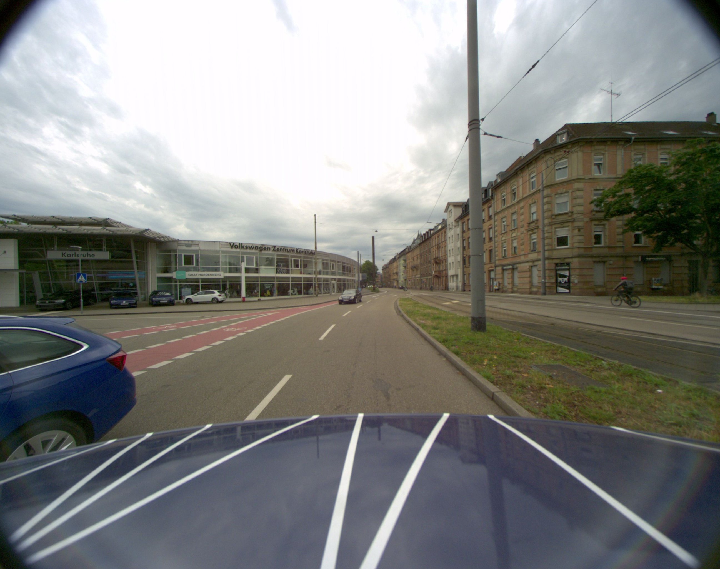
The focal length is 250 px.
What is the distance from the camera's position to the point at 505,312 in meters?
13.8

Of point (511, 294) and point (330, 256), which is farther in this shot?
point (330, 256)

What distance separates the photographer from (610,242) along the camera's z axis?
2503 cm

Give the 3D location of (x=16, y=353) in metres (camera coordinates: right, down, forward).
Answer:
(-2.64, 0.51, 1.94)

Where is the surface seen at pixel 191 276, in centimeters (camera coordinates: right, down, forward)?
(-1954, -122, 2911)

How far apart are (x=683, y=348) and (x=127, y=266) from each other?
63611 mm

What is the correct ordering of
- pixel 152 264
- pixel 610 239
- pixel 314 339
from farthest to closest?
pixel 152 264
pixel 610 239
pixel 314 339

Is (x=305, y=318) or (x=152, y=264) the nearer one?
(x=305, y=318)

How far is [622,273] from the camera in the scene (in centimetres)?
2497

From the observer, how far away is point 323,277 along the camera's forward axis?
135ft

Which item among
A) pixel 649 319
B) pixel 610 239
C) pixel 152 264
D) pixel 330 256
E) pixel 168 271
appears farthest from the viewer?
pixel 330 256

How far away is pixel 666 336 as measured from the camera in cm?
735

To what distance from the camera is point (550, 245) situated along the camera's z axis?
26.6 m

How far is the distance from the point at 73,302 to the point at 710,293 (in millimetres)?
56008

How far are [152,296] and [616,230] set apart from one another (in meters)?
46.1

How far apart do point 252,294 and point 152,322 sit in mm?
19266

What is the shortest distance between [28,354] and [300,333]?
7.55 meters

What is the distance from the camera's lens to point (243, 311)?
2091 cm

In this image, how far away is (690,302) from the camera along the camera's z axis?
16.8 metres

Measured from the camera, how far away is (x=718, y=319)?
10808 mm

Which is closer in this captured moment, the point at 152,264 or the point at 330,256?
the point at 152,264

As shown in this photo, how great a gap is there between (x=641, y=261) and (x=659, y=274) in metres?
2.24

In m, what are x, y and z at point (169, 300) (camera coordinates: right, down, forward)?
(-18.67, 1.26, 24.66)
